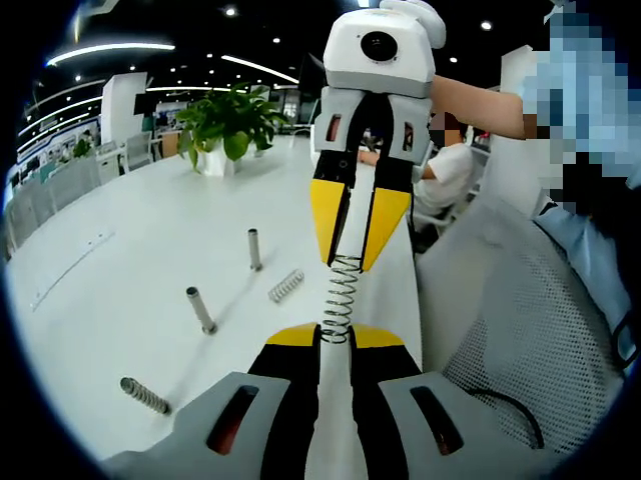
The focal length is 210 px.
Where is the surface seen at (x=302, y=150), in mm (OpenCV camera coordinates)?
(-149, -468, 1123)

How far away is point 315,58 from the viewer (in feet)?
4.614

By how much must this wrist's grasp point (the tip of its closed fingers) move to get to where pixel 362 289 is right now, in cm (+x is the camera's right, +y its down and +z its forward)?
(3.8, 1.3, 14.6)

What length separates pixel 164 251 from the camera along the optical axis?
262 mm

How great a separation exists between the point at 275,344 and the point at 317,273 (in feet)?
0.640

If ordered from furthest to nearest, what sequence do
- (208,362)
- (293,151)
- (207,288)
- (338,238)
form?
(293,151), (207,288), (208,362), (338,238)

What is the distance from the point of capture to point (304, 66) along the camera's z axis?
52.36 inches

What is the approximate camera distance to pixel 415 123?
0.401 feet

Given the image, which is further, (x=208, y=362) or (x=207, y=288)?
(x=207, y=288)

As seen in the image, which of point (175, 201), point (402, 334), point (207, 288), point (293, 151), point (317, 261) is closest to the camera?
point (402, 334)

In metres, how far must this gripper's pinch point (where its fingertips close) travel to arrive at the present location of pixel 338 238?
0.056

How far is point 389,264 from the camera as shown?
1.027 ft

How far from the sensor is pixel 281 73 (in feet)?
15.039

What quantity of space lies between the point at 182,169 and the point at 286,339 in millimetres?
855

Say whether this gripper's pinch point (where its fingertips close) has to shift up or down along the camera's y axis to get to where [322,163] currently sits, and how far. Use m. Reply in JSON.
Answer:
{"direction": "up", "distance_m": 0.103}

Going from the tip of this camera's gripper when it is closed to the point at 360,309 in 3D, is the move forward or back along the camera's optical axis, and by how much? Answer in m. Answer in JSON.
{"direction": "forward", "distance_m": 0.117}

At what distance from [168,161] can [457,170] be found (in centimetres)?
142.0

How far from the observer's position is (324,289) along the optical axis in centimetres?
25.4

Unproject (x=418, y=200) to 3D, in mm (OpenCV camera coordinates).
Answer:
(449, -168, 1001)

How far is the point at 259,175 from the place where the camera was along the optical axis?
0.631 metres

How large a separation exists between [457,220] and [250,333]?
0.307 m

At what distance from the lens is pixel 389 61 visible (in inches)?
3.91

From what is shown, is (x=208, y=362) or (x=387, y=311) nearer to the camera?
(x=208, y=362)

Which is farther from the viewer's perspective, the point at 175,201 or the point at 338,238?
the point at 175,201

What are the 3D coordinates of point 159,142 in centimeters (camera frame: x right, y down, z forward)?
(-312.2, -167.9, 268.8)

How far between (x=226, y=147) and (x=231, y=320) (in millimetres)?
495

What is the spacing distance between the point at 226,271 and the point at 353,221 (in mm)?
260
